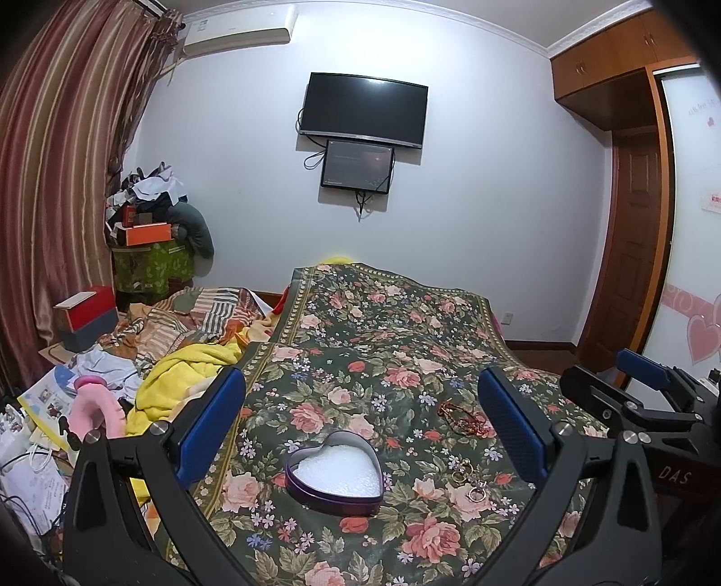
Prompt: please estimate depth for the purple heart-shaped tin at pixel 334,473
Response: around 0.236 meters

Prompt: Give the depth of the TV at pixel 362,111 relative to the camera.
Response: around 1.386 meters

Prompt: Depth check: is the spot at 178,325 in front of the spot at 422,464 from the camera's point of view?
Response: no

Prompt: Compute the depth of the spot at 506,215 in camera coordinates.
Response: around 1.640 meters

